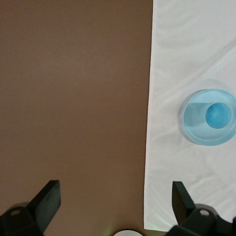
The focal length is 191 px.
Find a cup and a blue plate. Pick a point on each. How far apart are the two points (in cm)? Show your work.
Cup: at (218, 115), depth: about 58.5 cm
Blue plate: at (194, 126), depth: about 61.7 cm
Difference in the image plane: about 7.2 cm
Depth difference = 61.7 - 58.5 = 3.2 cm
Distance = sqrt(difference in the image plane^2 + depth difference^2) = sqrt(7.2^2 + 3.2^2) = 7.9 cm
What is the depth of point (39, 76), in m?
0.617
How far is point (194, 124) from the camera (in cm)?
61.6
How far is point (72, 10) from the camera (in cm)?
57.5
